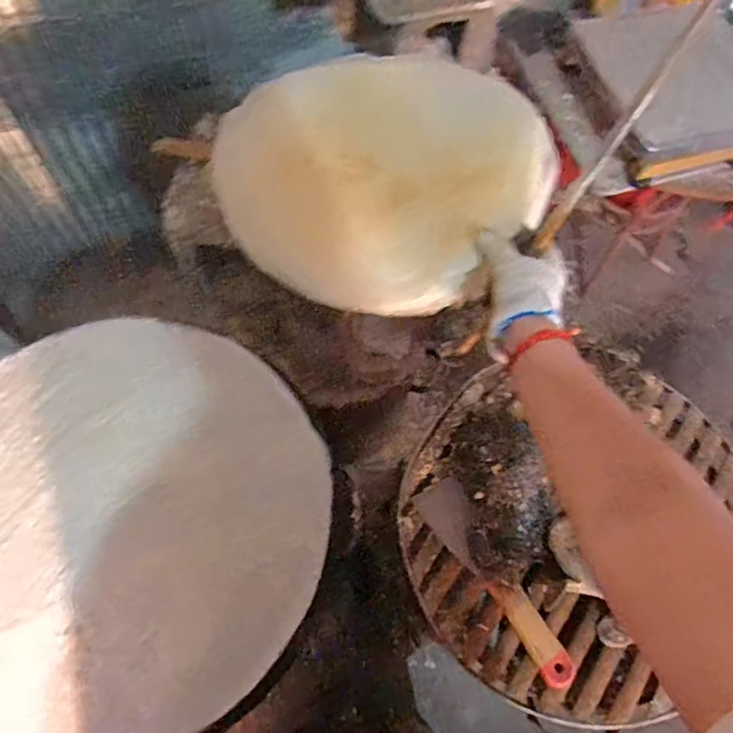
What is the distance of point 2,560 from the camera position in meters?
0.460

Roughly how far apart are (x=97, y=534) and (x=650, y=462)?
44.2 centimetres

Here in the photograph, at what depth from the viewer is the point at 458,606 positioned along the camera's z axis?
56.4 cm

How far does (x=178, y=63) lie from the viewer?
3.914 feet

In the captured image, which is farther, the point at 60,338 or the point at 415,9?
the point at 415,9

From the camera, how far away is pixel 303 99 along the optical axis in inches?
26.85

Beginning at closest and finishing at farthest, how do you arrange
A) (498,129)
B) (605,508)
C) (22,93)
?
(605,508), (498,129), (22,93)

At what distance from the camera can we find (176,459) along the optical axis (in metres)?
0.491

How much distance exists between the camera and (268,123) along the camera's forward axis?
66.8 centimetres

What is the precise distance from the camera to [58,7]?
103.9cm

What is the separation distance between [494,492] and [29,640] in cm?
43.8

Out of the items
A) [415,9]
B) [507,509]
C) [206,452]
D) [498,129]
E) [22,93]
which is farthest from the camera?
[22,93]

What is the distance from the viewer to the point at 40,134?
1200 millimetres

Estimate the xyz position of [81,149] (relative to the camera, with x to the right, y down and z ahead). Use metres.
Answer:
(-0.658, -0.502, 1.259)

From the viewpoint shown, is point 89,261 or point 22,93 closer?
point 22,93

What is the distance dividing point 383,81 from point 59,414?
53.5 cm

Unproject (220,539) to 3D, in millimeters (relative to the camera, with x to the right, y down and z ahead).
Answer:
(-126, 150, 473)

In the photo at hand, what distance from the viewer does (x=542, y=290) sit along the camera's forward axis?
0.513 metres

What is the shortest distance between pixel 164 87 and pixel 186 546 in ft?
3.682

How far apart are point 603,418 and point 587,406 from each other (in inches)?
0.62

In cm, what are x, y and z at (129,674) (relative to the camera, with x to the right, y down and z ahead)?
(-18.9, 24.6, 43.6)

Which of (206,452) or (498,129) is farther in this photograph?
(498,129)

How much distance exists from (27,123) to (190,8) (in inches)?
16.91
